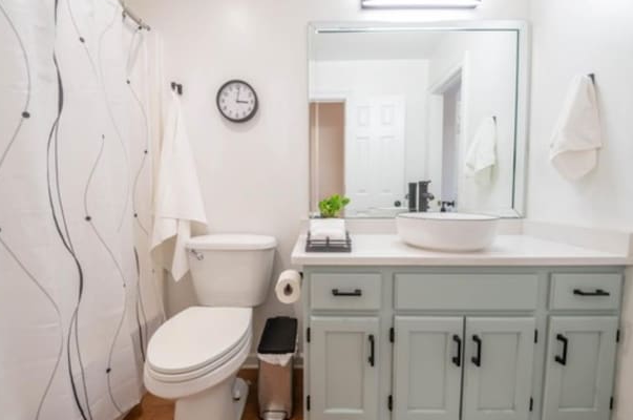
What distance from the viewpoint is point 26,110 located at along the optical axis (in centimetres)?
88

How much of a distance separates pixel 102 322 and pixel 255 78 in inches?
53.4

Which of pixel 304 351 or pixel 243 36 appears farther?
pixel 243 36

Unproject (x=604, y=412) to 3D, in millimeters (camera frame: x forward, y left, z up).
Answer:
(1146, -1140, -799)

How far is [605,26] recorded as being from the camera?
1.12 m

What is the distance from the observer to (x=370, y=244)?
1.37 meters

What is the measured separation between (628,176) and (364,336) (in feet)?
3.74

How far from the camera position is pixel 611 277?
3.58ft

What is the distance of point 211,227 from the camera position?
170cm

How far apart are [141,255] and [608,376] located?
6.86ft

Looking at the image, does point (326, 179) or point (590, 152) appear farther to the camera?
point (326, 179)

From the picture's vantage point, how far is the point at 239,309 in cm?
144

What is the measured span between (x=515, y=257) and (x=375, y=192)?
2.42 ft

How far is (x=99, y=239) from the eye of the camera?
3.84ft

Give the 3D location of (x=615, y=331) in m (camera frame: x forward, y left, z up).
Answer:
(1.11, -1.15, -0.47)

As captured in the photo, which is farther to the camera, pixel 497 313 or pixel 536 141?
pixel 536 141

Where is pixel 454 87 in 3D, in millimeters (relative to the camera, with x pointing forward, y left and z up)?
(1587, -757, 671)

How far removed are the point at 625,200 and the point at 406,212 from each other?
86cm

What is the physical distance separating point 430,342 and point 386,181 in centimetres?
83

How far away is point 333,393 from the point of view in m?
1.19

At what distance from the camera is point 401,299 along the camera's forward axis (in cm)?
114
